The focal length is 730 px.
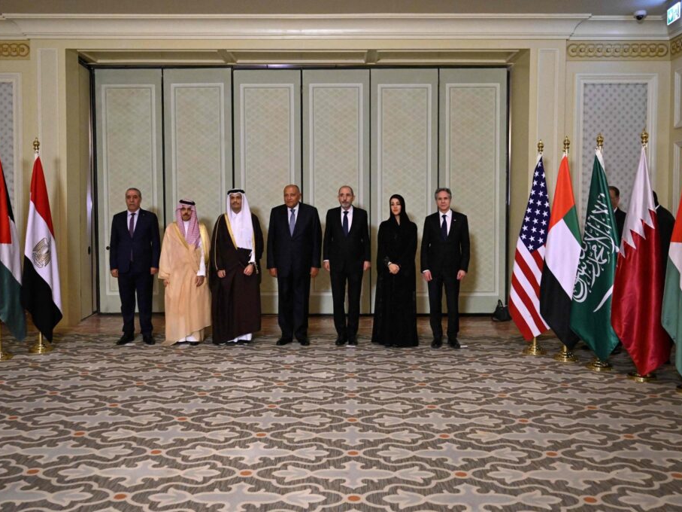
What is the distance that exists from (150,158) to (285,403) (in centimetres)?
508

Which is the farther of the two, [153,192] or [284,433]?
[153,192]

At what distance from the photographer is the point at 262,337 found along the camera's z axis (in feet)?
25.6

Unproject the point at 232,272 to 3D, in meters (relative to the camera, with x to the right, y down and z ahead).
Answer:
(-1.11, 0.17, 7.44)

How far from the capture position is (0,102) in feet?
27.2

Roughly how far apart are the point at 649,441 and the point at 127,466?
9.94 ft

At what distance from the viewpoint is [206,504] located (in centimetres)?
342

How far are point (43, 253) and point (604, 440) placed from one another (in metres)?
5.41

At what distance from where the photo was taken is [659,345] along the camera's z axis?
5.85 m

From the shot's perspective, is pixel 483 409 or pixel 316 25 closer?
pixel 483 409

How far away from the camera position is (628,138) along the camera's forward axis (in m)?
8.38

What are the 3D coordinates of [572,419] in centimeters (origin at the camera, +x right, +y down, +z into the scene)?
(153, 108, 483)

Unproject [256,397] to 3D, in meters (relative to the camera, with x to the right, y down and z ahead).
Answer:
(-0.62, 1.04, 5.33)

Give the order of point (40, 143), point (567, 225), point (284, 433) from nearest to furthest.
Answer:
1. point (284, 433)
2. point (567, 225)
3. point (40, 143)

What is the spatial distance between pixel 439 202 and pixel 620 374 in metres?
2.35

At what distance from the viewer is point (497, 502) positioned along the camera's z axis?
3454 mm

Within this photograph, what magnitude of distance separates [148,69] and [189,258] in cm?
306

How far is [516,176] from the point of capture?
29.2 ft

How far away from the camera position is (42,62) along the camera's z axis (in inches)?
322

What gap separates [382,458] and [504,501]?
2.62ft

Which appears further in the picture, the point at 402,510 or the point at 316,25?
the point at 316,25

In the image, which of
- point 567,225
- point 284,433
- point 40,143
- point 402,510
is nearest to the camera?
point 402,510

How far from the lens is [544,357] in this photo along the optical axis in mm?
6848
